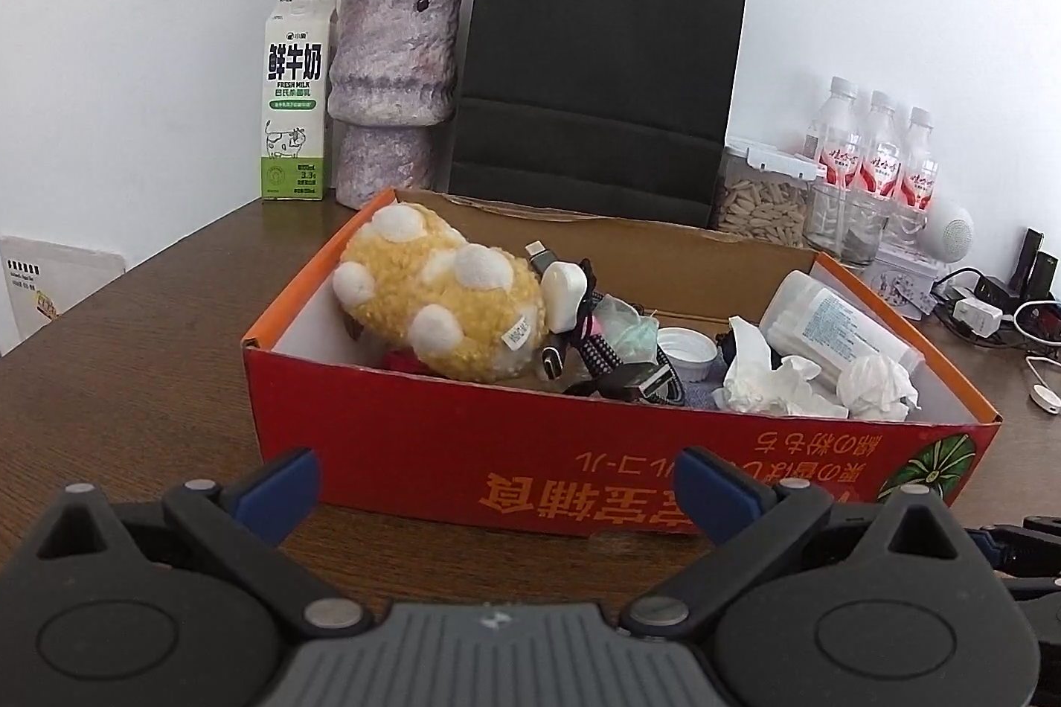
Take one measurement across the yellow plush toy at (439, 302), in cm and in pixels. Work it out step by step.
Physical size ≈ 4.9 cm
Endpoints: (411, 353), (474, 243)
Size in pixels = √((474 − 411)² + (353 − 243)²) = 127 px
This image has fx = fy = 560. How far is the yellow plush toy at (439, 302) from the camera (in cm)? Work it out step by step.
Distance = focal length × physical size ÷ size in pixels = 560 × 4.9 ÷ 127 = 21.6 cm
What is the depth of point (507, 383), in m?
0.217
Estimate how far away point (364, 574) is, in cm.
17.9
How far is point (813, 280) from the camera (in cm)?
25.0
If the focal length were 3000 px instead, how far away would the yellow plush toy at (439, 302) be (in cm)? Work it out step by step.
Distance = focal length × physical size ÷ size in pixels = 3000 × 4.9 ÷ 127 = 115.7 cm
